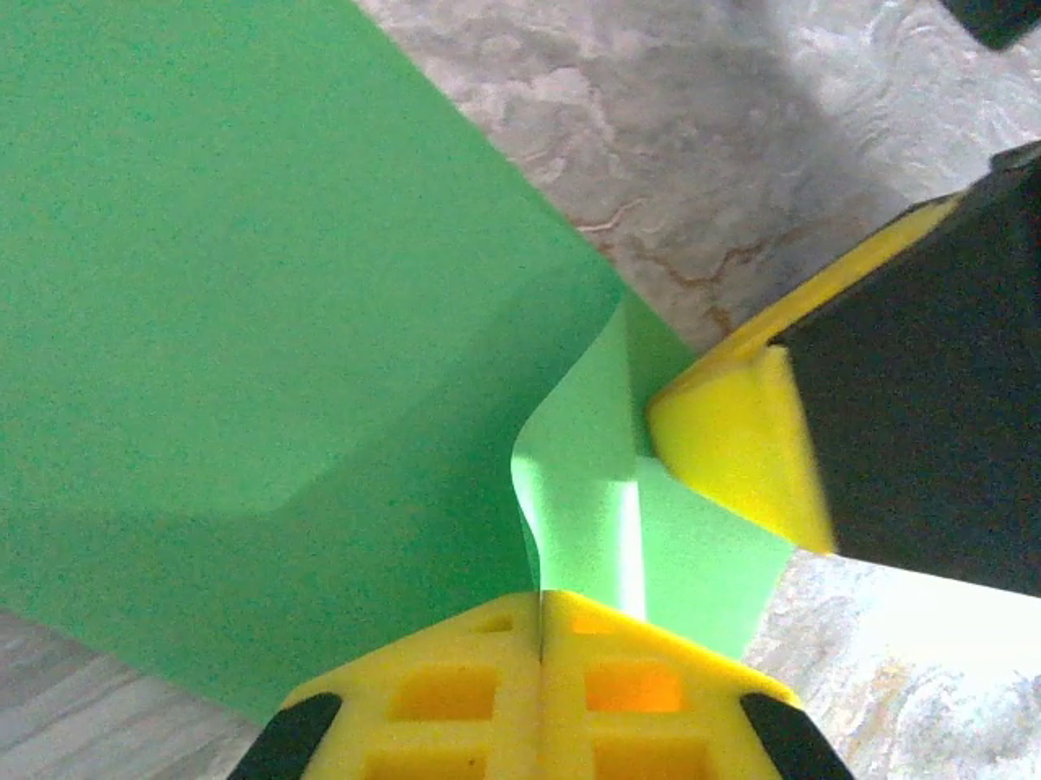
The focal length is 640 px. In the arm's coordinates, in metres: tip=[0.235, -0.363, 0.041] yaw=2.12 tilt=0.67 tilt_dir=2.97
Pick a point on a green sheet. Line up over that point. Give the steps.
Green sheet: pixel (295, 309)
Spot straight below the gripper: (475, 591)
Gap right in the picture: about -0.032 m
Gap up in the picture: about 0.048 m
Picture right, in the arm's axes = (cos(yaw), sin(yaw)) = (cos(2.12), sin(2.12)) = (-0.522, 0.853)
Picture up, in the arm's axes = (-sin(yaw), cos(yaw)) = (-0.853, -0.522)
Move = gap right * picture right + gap up * picture up = -0.032 * (-0.522, 0.853) + 0.048 * (-0.853, -0.522) = (-0.024, -0.052) m
Target = tip + move = (0.235, -0.363) + (-0.024, -0.052) = (0.211, -0.415) m
Length of the move = sqrt((-0.024)^2 + (-0.052)^2) = 0.057 m
Lined up before moving (within 0.02 m)? 0.057 >= 0.02, so no
